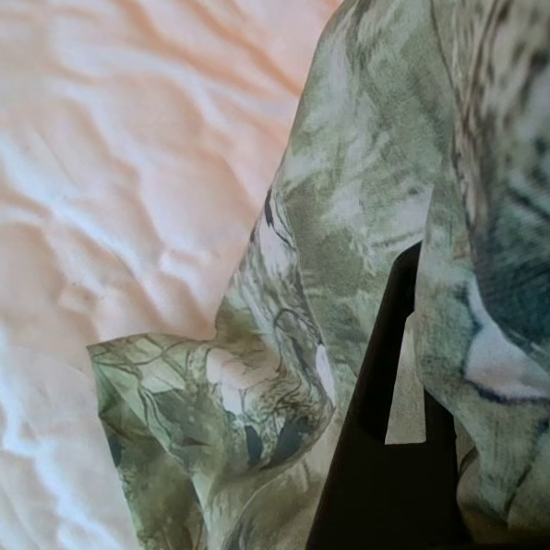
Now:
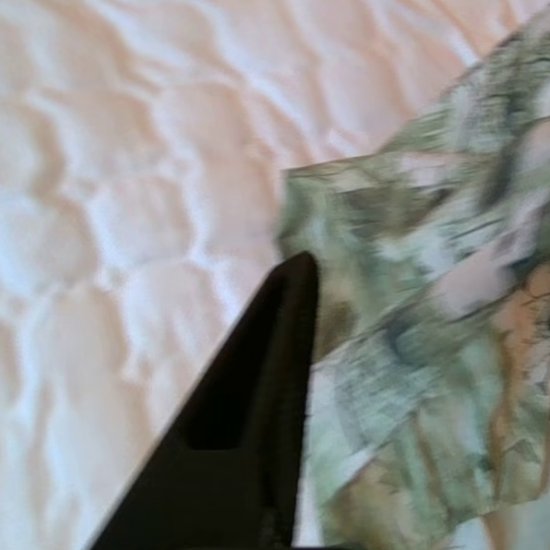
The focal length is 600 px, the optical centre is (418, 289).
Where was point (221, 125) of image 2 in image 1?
[25, 275]
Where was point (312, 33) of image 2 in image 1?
[124, 141]
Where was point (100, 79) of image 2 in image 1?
out of view
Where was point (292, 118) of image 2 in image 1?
[112, 250]
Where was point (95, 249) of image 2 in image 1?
out of view
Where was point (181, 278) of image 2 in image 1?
out of view
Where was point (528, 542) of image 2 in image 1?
out of view
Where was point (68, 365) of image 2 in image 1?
out of view
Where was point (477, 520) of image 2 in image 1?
out of view
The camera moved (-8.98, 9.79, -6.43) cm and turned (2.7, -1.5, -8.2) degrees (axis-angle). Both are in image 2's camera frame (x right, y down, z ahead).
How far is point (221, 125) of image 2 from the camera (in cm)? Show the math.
In image 1: (25, 275)
Lens distortion: small
Corrected for the turn = (25, 275) rotated by (-2.7, 1.5, 8.2) degrees = (52, 249)
Parallax in x = 52 - 221 = -169 px
Pixels from centre = 52 - 418 = -366 px
Depth = (focal length * move right - pixels from centre * move ahead) / parallax = (600 * (-8.98) - (-366) * (-6.43)) / (-169) = (-5388 - 2353.38) / (-169) = -7741.38 / (-169) = 45.8 cm
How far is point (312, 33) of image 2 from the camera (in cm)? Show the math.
In image 1: (124, 141)
Lens distortion: small
Corrected for the turn = (124, 141) rotated by (-2.7, 1.5, 8.2) degrees = (168, 134)
Parallax in x = 168 - 312 = -144 px
Pixels from centre = 168 - 418 = -250 px
Depth = (focal length * move right - pixels from centre * move ahead) / parallax = (600 * (-8.98) - (-250) * (-6.43)) / (-144) = (-5388 - 1607.5) / (-144) = -6995.5 / (-144) = 48.6 cm
